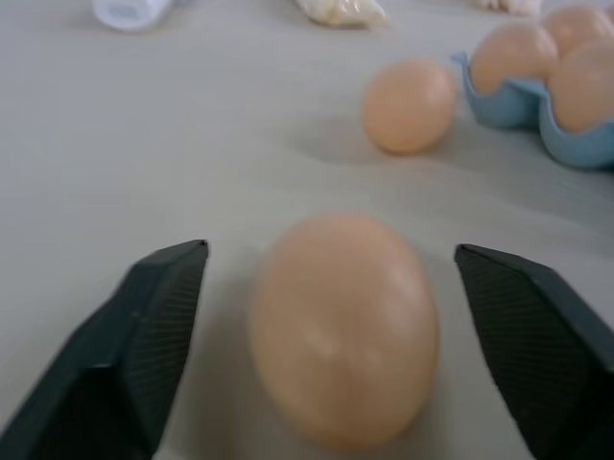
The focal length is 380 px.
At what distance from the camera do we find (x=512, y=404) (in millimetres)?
72

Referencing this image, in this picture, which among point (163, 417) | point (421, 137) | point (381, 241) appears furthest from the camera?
point (421, 137)

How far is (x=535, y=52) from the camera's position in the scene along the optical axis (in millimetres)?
179

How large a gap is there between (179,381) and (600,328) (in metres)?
0.08

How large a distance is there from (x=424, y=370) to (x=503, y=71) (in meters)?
0.17

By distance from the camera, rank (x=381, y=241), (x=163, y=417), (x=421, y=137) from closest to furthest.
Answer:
(x=163, y=417) < (x=381, y=241) < (x=421, y=137)

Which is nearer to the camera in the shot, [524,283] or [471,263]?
[524,283]

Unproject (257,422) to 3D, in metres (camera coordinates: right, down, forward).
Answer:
(-0.010, 0.041, 0.080)

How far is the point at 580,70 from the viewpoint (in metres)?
0.16

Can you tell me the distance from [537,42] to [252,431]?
207mm

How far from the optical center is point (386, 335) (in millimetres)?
76

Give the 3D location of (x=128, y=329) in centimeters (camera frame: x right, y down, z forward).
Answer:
(-2.9, 1.6, 6.1)

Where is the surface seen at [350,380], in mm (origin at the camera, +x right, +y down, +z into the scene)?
(8, 29, 72)

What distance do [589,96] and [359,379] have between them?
0.534 ft

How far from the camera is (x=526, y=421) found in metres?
0.07

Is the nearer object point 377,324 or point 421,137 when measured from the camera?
point 377,324

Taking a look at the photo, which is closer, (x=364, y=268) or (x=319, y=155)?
(x=364, y=268)

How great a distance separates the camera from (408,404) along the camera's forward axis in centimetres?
7.4

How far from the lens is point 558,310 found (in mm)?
64

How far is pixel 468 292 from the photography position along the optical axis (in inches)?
3.68

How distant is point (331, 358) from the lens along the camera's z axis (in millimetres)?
73
